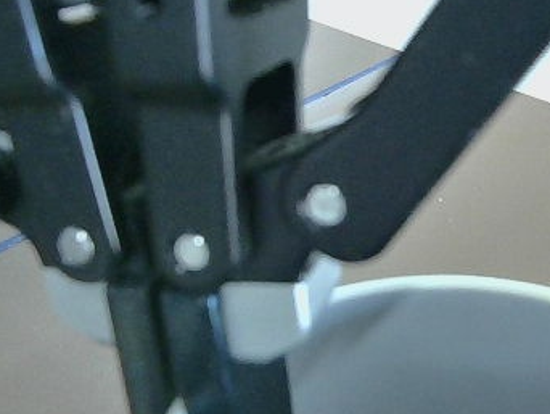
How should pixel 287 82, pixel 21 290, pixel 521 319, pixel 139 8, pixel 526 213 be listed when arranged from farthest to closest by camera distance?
pixel 526 213, pixel 21 290, pixel 521 319, pixel 287 82, pixel 139 8

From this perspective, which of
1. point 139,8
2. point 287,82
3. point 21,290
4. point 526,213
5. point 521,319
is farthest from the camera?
point 526,213

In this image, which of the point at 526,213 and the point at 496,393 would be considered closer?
the point at 496,393

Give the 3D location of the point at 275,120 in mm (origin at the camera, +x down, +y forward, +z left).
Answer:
(-13, 110, 0)

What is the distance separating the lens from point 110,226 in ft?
0.353

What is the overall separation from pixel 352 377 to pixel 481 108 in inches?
2.95

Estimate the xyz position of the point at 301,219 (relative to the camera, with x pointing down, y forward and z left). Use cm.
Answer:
(0.2, 9.7, -0.3)

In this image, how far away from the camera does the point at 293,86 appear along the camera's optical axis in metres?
0.112

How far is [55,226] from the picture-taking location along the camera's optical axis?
4.32 inches

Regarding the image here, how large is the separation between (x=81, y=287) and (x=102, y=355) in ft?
1.091

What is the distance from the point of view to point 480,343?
5.51 inches

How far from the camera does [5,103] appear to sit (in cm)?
10.3

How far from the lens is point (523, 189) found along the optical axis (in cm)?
55.8

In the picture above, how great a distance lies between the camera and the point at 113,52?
9.2 cm

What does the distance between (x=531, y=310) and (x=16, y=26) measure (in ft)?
0.319

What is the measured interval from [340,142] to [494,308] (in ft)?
0.207

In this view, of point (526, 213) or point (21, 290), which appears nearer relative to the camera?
point (21, 290)

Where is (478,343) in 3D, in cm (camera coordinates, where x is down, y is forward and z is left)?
(2.6, 14.0, -3.9)

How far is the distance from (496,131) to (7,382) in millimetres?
430

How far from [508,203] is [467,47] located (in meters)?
0.488

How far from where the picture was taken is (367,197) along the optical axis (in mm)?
92

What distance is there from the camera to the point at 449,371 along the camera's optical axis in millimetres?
143

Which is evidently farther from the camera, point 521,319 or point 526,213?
point 526,213
